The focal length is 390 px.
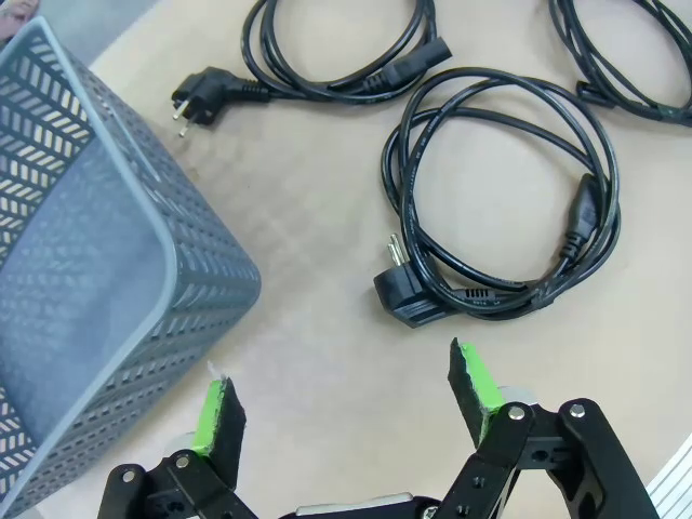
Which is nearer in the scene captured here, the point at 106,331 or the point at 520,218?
the point at 520,218

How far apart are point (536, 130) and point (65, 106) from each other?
0.34 metres

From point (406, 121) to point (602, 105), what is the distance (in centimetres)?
15.2

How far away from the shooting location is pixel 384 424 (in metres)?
0.23

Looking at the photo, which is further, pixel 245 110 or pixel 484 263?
pixel 245 110

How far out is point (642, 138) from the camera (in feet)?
0.75

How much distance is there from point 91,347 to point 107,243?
0.08m

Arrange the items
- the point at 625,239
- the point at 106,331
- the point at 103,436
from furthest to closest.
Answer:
1. the point at 106,331
2. the point at 625,239
3. the point at 103,436

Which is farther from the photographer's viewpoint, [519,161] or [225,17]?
[225,17]

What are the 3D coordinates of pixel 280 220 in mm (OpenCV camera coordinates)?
(-43, -29, 251)

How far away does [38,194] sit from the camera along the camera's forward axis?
26.2 cm

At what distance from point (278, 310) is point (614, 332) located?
22.8 cm

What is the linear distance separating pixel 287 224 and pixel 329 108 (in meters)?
0.09

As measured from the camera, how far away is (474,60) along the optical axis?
0.808 ft

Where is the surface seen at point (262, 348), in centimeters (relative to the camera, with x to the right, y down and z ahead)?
(-5.4, 5.4, 24.6)

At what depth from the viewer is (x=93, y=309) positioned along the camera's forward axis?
0.852 ft

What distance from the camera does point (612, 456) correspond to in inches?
2.89

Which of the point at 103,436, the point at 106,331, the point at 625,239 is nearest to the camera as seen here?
the point at 103,436

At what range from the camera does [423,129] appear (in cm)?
24.6

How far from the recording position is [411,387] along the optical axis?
0.23 metres

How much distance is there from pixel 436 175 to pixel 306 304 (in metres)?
0.12

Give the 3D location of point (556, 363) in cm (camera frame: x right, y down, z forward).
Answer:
(13.6, 6.4, 22.5)

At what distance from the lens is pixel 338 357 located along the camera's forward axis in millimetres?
240
